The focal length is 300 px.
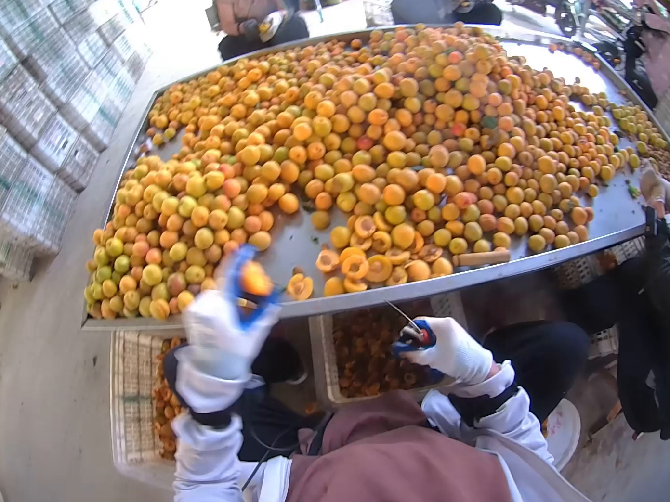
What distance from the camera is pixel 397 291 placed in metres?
0.502

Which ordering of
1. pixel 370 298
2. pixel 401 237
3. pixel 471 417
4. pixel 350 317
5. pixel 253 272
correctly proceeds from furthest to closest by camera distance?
pixel 350 317
pixel 401 237
pixel 370 298
pixel 471 417
pixel 253 272

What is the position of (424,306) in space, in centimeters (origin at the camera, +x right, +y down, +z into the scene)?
(29.0, 17.7, 90.7)

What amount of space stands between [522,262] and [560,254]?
0.111 m

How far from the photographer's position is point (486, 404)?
0.341m

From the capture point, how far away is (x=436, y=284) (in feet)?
1.615

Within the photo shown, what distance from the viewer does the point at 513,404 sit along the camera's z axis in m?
0.312

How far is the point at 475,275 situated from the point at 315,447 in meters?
0.406

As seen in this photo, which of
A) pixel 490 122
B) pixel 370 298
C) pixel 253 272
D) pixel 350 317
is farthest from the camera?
pixel 350 317

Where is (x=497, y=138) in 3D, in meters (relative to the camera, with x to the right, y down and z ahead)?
(0.395, -0.265, 0.594)

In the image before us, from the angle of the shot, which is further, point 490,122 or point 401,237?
point 490,122

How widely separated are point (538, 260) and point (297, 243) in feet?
1.624

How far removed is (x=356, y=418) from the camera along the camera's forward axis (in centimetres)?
44.2

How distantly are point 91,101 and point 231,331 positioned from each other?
2.169 m

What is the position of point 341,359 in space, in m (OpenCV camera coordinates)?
(0.023, 0.326, 0.846)

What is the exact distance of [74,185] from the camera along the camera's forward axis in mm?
1388

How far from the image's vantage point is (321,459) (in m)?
0.282

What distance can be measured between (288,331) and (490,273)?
0.564 meters

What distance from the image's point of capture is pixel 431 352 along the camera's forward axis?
37.2cm

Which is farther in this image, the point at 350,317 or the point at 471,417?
the point at 350,317

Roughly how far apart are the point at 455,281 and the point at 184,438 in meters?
0.480

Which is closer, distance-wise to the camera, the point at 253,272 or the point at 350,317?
the point at 253,272

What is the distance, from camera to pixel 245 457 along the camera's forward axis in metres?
0.363
